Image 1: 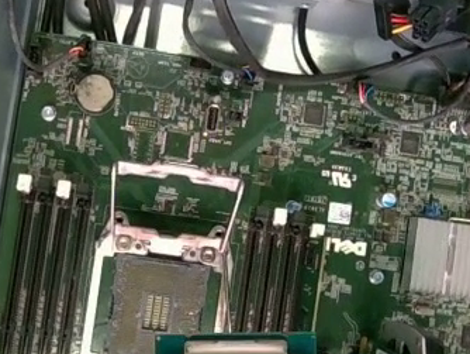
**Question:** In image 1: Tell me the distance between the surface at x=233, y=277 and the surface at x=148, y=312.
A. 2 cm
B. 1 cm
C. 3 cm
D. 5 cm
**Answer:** D.

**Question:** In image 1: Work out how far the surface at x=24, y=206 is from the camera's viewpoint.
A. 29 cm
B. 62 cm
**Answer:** A.

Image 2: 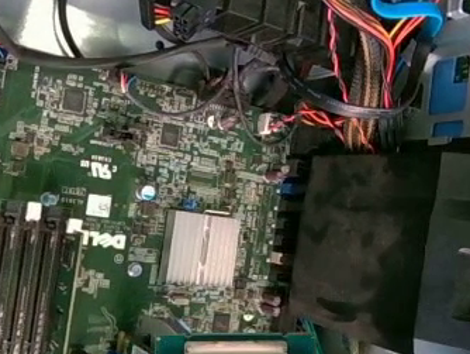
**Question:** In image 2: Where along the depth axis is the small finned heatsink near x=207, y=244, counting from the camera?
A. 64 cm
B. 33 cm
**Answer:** B.

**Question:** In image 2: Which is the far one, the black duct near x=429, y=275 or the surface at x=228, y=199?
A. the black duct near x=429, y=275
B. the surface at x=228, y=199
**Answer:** B.

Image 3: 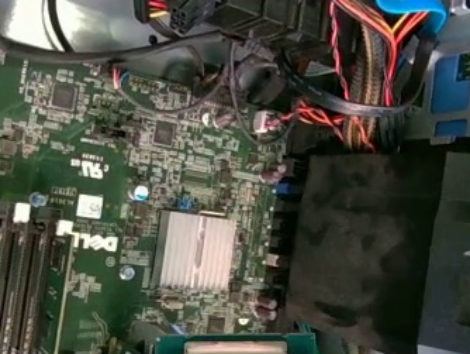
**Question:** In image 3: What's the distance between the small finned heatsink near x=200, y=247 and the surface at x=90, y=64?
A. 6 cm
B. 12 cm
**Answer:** B.

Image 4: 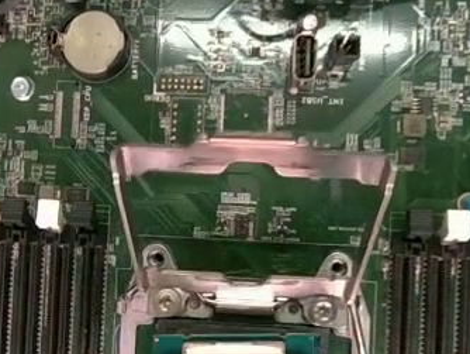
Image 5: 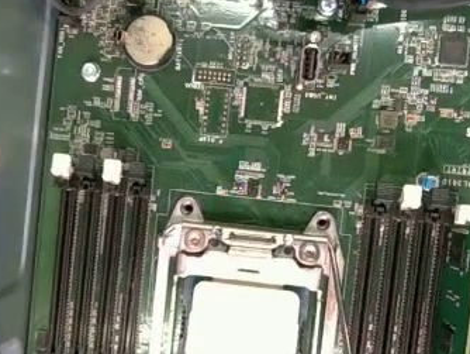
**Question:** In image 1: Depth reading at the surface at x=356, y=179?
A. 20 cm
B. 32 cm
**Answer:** B.

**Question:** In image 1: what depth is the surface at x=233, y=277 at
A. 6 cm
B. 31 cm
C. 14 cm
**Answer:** B.

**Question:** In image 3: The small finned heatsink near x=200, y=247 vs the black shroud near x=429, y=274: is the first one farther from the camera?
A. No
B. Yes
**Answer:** B.

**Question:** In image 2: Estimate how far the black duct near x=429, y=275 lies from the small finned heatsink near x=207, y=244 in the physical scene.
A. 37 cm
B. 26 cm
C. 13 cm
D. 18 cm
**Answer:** C.

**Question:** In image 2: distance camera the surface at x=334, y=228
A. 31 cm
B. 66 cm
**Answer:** A.

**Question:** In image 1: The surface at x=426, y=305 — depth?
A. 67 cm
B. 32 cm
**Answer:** B.

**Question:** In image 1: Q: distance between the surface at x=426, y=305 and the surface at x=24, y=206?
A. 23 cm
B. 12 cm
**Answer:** A.

